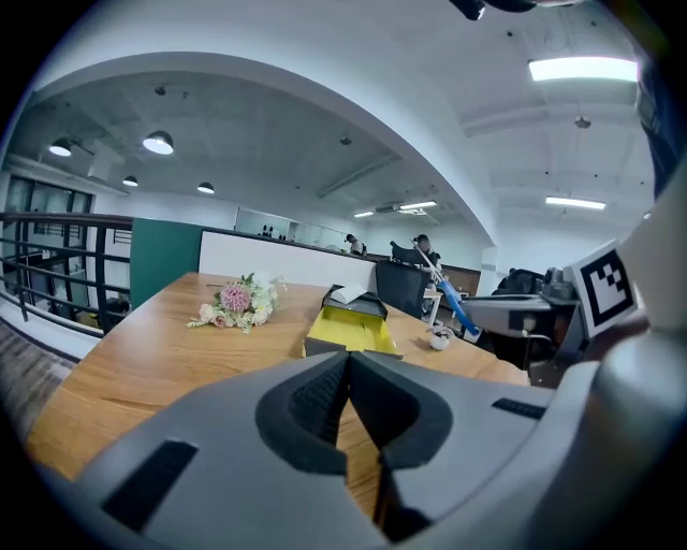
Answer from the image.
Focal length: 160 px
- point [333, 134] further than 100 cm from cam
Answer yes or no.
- yes
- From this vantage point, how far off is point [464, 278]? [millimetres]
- 3951 mm
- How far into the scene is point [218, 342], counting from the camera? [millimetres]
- 258 mm
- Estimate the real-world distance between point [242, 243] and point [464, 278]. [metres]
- 5.000 m
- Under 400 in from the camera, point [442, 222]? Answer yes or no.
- yes
